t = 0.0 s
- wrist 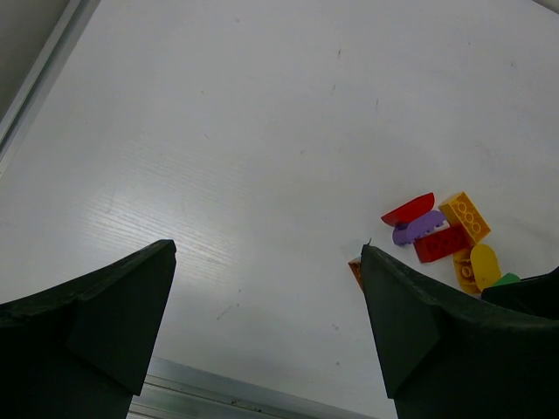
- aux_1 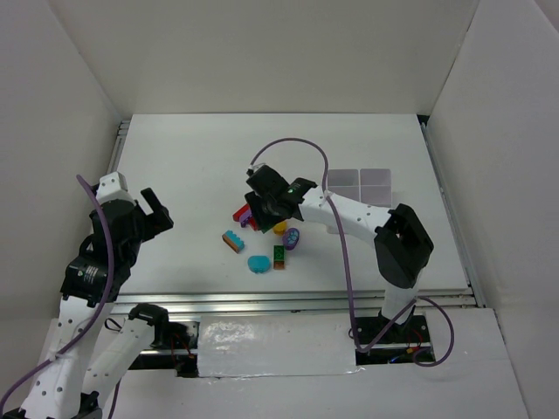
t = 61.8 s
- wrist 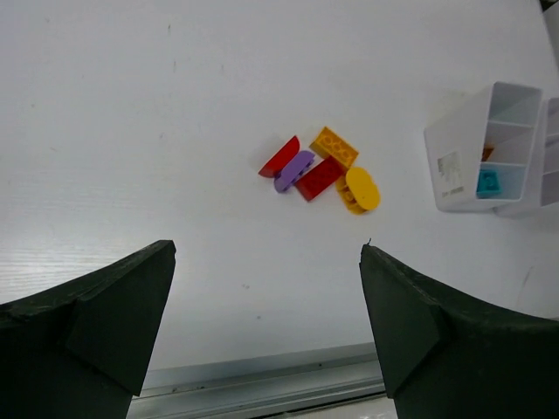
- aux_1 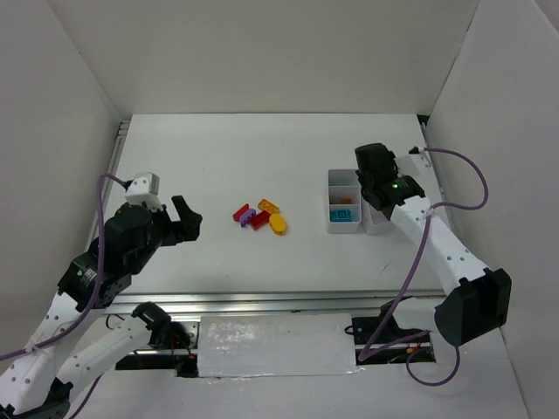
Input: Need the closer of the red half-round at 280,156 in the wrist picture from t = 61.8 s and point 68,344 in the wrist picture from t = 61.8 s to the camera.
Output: point 68,344 in the wrist picture from t = 61.8 s
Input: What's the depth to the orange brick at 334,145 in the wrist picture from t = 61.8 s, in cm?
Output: about 48.2 cm
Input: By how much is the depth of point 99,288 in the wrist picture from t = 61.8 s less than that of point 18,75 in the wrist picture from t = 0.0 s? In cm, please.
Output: 28.4 cm
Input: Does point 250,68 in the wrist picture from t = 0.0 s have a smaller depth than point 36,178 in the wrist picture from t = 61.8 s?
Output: nope
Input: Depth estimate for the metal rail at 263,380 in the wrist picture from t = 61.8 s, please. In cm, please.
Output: about 40.0 cm
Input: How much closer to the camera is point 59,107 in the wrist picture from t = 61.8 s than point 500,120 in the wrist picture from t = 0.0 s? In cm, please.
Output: 11.6 cm
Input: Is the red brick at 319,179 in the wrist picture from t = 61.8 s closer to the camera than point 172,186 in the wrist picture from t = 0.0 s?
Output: nope
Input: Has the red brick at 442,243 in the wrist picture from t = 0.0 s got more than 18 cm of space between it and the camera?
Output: yep
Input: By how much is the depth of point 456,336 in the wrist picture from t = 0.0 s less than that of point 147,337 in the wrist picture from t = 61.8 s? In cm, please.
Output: 5.1 cm
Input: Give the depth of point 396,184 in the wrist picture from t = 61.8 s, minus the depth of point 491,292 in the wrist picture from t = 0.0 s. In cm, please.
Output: 20.1 cm
